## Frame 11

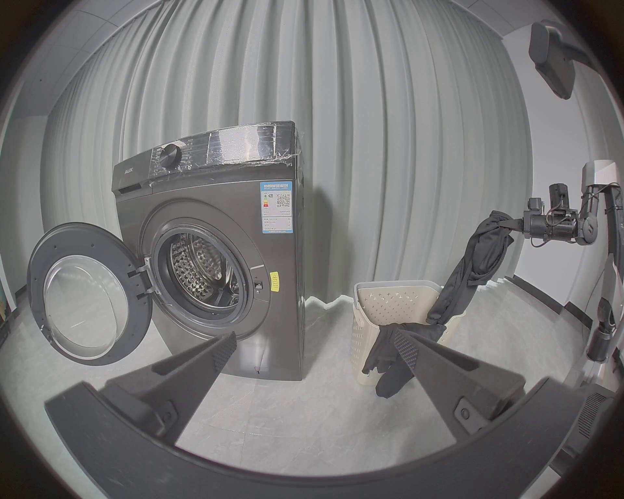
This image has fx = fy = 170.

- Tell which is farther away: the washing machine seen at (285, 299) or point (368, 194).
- point (368, 194)
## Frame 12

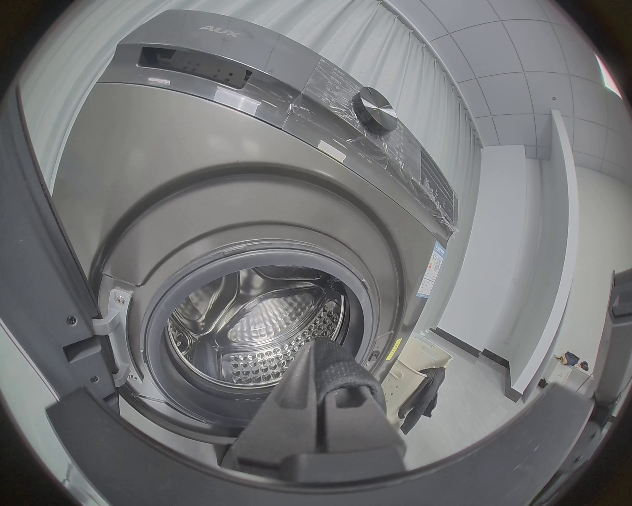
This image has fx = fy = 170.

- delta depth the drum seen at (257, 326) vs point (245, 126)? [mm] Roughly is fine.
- 372 mm
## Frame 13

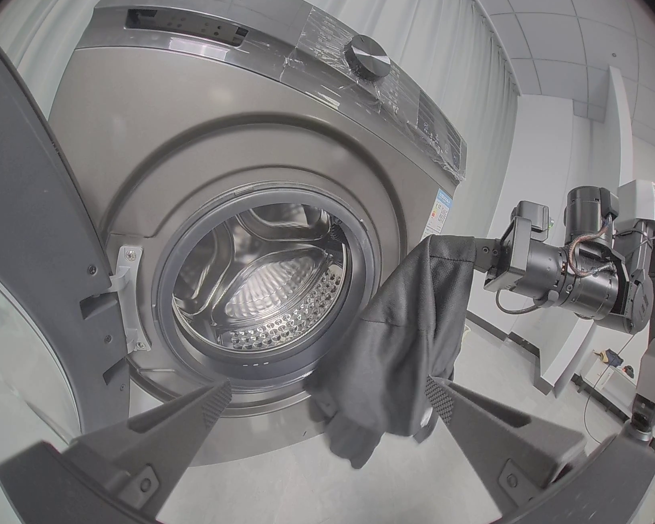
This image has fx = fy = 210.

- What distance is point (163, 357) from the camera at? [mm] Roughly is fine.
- 208 mm
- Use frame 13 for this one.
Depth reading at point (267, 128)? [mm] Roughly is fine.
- 189 mm
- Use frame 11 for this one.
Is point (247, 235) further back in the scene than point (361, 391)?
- no
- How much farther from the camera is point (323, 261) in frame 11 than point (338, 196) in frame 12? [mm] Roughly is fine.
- 824 mm
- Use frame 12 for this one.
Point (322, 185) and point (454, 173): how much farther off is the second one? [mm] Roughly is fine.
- 1123 mm
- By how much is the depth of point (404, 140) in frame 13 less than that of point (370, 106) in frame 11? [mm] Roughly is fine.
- 454 mm
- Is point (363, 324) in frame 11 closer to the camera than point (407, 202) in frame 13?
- no
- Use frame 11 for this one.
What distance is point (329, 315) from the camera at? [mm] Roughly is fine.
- 1006 mm
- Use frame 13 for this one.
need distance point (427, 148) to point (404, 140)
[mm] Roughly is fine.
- 54 mm
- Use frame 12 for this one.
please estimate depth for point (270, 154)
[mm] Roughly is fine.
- 134 mm
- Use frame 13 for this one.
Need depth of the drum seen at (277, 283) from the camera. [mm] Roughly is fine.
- 601 mm
